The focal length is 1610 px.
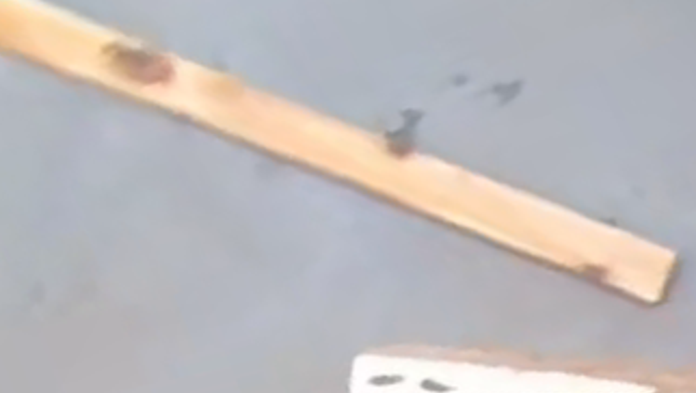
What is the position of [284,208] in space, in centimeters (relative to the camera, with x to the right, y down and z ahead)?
(-5.3, 1.0, 135.9)

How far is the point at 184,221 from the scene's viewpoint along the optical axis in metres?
1.37

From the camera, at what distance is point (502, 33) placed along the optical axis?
1423mm

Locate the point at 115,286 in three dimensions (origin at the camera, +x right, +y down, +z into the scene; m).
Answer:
(-0.195, 0.075, 1.364)

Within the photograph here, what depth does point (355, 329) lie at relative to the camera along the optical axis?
4.378ft

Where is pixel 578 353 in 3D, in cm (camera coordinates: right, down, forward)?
(18.9, 12.9, 131.2)

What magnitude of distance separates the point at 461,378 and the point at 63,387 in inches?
12.93

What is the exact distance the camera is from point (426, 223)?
52.83 inches

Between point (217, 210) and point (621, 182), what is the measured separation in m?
0.35

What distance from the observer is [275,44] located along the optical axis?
1.43 m

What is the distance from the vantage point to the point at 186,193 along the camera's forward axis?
4.512ft

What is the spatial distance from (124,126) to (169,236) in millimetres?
111

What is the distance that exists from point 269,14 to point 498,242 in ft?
0.97

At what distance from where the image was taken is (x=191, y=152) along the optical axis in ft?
4.54

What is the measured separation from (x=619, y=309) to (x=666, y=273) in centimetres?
5.0

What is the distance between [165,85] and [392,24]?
205 mm

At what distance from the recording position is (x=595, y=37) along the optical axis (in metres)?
1.42

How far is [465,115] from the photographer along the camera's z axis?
1402 millimetres
